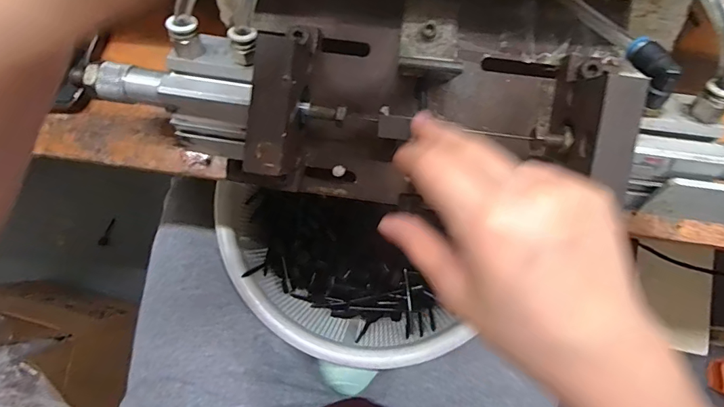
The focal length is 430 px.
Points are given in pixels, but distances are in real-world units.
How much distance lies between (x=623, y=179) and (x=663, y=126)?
0.120ft

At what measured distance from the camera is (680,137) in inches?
8.55

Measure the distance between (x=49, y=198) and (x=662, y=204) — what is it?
110.0 cm

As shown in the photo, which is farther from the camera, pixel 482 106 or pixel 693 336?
pixel 693 336

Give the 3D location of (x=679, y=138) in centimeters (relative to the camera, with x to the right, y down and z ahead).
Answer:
(16.6, -3.4, 21.7)

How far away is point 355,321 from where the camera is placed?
0.56 m

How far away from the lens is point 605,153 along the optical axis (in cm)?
20.8

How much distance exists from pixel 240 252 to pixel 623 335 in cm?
40.5

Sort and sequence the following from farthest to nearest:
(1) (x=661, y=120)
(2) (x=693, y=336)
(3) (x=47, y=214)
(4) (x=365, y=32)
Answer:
1. (3) (x=47, y=214)
2. (2) (x=693, y=336)
3. (4) (x=365, y=32)
4. (1) (x=661, y=120)

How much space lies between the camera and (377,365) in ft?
1.53

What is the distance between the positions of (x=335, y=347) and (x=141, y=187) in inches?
30.56

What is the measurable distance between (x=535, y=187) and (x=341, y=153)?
5.76 inches

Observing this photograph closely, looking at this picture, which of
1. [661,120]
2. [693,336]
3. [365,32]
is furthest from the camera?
[693,336]

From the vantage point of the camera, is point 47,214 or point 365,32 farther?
point 47,214

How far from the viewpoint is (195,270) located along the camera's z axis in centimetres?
48.6

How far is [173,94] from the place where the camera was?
225 mm

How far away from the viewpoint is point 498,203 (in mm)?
161

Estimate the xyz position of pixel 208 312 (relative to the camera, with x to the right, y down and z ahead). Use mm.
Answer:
(-157, 111, 462)

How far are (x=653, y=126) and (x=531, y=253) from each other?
0.392 feet

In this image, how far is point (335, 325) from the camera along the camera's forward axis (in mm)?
553

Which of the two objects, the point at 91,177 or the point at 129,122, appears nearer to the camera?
the point at 129,122

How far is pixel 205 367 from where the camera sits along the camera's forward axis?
0.43m

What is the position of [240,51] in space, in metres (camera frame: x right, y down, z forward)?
(-0.063, -0.079, 0.221)
